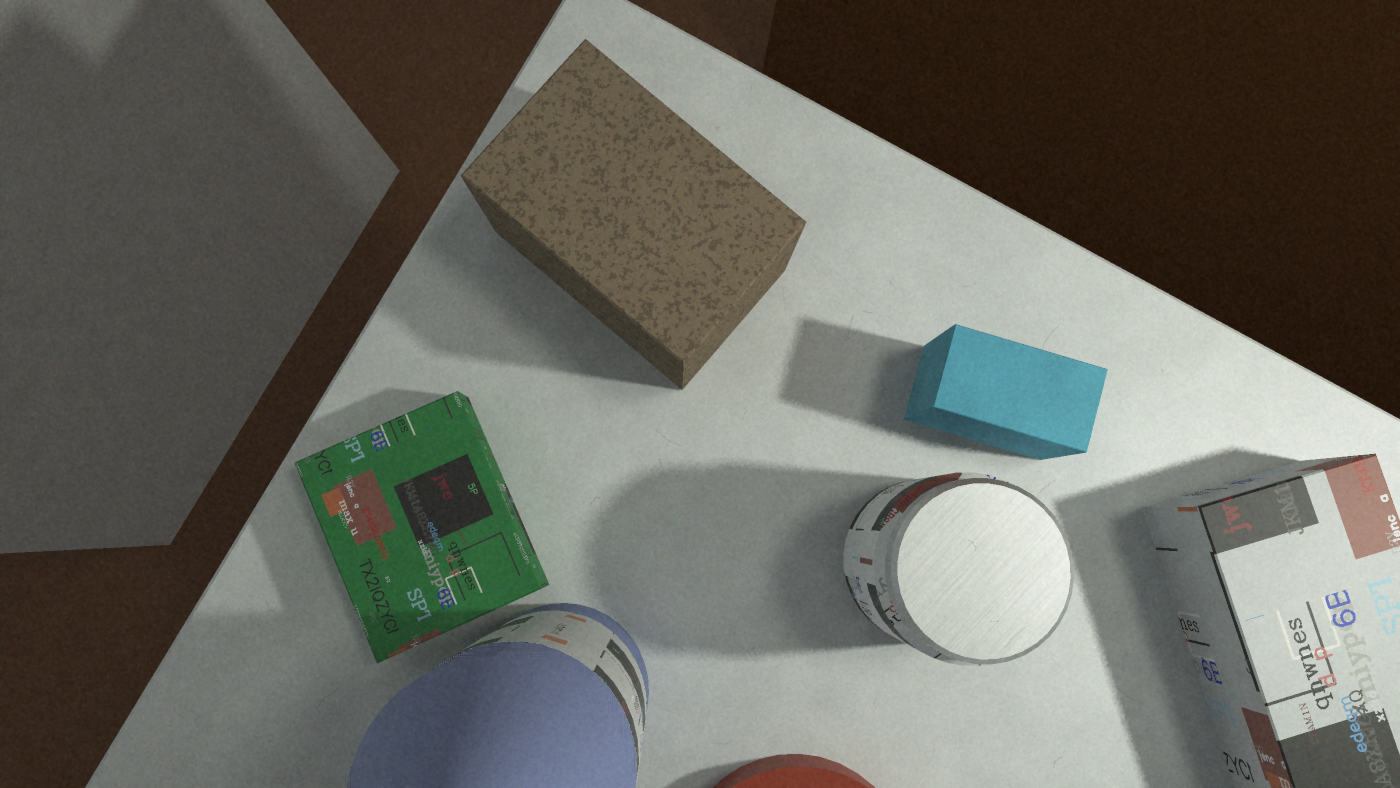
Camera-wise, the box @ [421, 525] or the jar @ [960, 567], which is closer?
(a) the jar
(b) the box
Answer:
a
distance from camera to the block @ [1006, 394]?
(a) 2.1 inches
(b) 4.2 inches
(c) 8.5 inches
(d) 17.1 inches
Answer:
d
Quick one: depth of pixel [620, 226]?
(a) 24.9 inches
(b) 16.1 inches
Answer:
b
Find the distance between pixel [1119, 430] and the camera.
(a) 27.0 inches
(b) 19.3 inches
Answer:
b
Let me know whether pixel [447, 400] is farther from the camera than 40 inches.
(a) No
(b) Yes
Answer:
a
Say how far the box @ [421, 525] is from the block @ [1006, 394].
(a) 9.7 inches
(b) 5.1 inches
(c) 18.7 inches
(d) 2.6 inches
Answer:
a
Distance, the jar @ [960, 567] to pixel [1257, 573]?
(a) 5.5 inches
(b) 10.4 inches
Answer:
a
